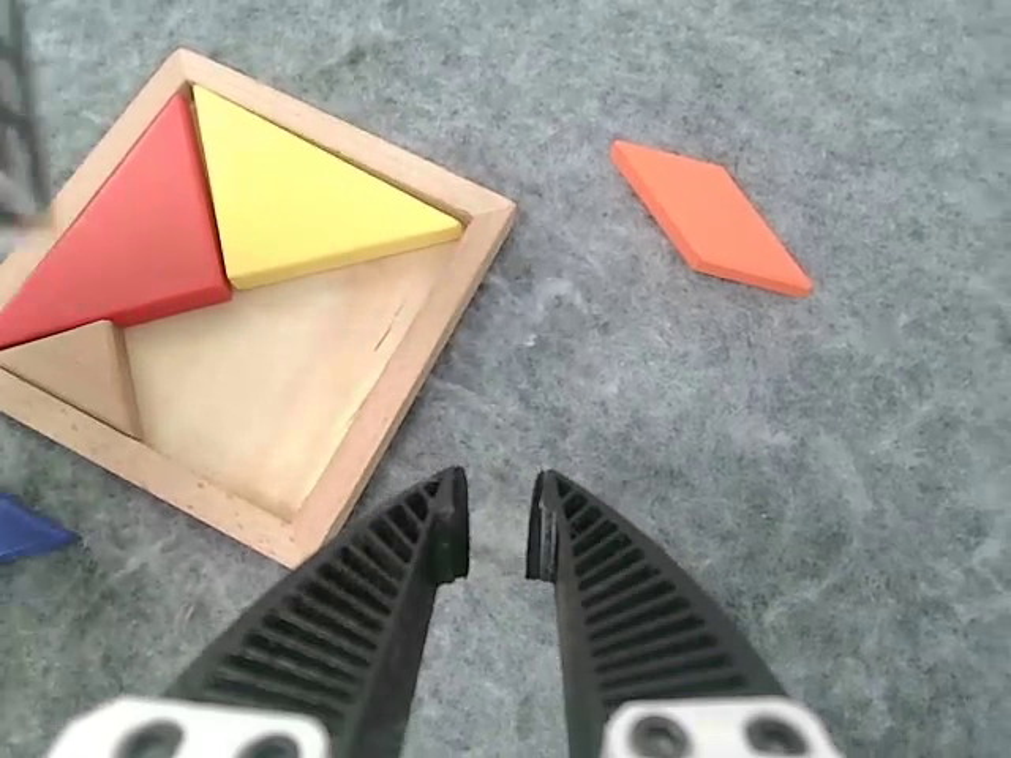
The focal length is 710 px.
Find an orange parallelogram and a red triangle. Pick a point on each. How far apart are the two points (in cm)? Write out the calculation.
Orange parallelogram: at (711, 223), depth ≈ 22.1 cm
Red triangle: at (127, 251), depth ≈ 20.8 cm
Difference across the image ≈ 17.3 cm
Depth difference = 22.1 - 20.8 = 1.3 cm
Distance = √(difference across the image² + depth difference²) = √(17.3² + 1.3²) = 17.3 cm
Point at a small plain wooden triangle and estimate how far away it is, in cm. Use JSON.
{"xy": [71, 370], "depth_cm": 19.8}
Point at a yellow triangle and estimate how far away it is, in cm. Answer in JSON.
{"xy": [299, 198], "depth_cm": 21.5}
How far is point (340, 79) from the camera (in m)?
0.240
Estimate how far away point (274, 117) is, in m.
0.225
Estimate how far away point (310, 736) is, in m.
0.073
